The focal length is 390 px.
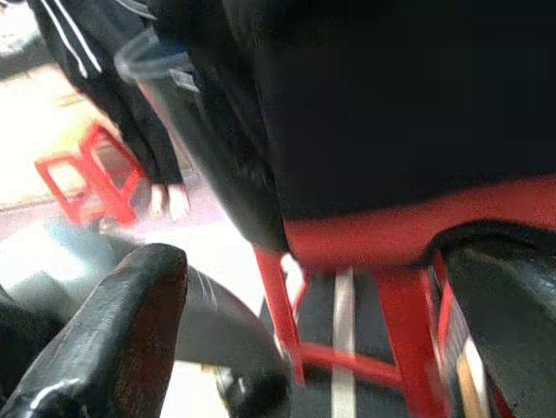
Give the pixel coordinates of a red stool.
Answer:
(82,175)

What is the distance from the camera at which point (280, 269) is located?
711 millimetres

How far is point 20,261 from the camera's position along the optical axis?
0.284m

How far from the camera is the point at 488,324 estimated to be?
0.081 meters

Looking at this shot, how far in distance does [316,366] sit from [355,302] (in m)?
0.174

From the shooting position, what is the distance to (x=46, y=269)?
27.8 cm

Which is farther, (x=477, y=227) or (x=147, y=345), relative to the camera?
(x=477, y=227)

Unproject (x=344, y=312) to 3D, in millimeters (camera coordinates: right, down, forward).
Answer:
(159, 247, 924)

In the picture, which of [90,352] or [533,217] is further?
[533,217]

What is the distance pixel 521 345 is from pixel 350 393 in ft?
2.816

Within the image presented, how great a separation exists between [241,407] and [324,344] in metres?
0.457

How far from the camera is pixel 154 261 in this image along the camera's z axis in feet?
0.268

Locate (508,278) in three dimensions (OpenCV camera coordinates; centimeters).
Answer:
(4.4, 1.3, 7.4)

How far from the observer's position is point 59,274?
0.273 m

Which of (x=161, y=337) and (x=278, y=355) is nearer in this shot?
(x=161, y=337)

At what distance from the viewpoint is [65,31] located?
109.3cm

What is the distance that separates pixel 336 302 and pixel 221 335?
604 mm

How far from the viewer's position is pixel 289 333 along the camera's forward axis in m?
0.806
